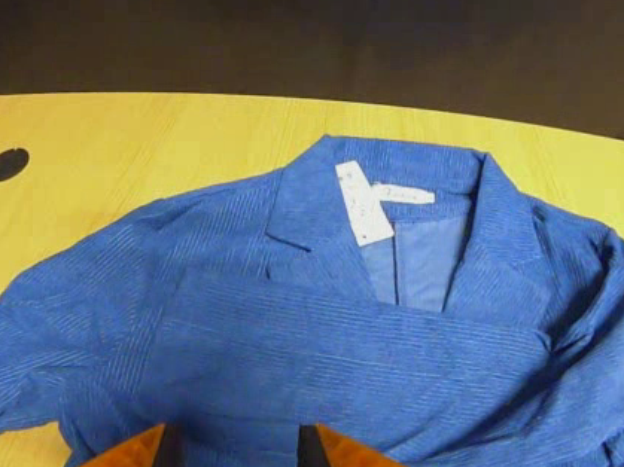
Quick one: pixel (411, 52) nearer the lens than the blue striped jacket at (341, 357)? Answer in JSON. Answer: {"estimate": false}
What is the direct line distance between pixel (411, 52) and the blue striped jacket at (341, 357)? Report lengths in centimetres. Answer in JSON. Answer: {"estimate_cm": 32.3}
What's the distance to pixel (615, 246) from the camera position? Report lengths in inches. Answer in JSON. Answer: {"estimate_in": 14.1}
